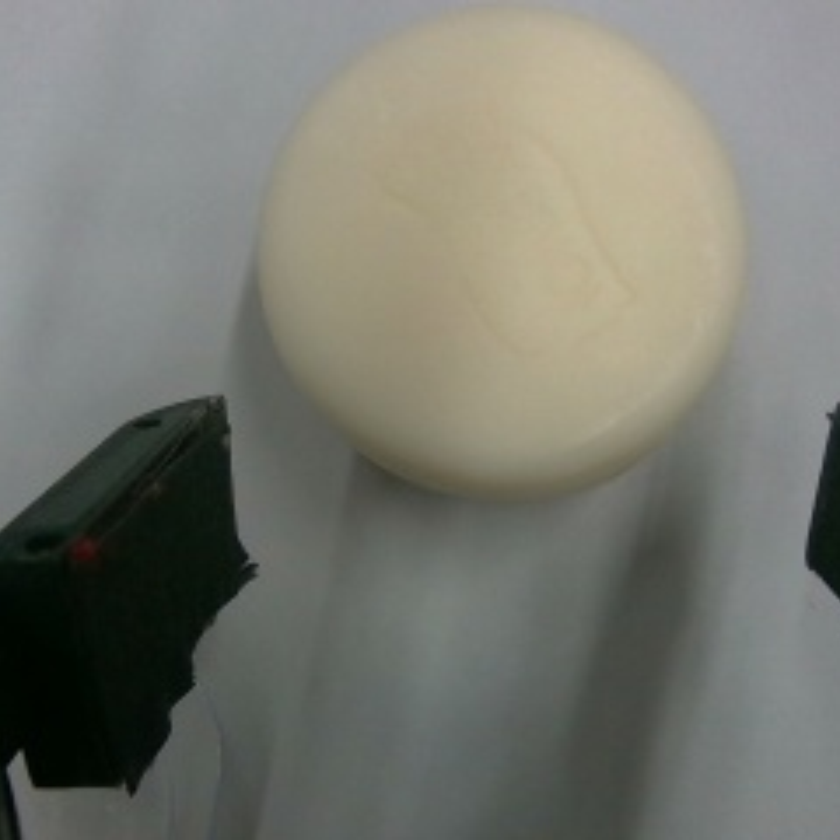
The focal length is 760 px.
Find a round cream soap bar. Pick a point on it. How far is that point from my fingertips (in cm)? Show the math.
Where the fingertips would meet: at (520, 470), depth ≈ 11.4 cm
Round cream soap bar: at (502, 246), depth ≈ 9.5 cm
Forward = object depth - fingertip depth = 9.5 - 11.4 = -1.9 cm
Right of the fingertips ≈ -0.4 cm
Down from the fingertips ≈ -2.9 cm
Distance = √(forward² + right² + down²) = √((-1.9)² + (-0.4)² + (-2.9)²) = 3.5 cm
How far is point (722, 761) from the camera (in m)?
0.128
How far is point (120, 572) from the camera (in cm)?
6.9
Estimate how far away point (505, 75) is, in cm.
9.8
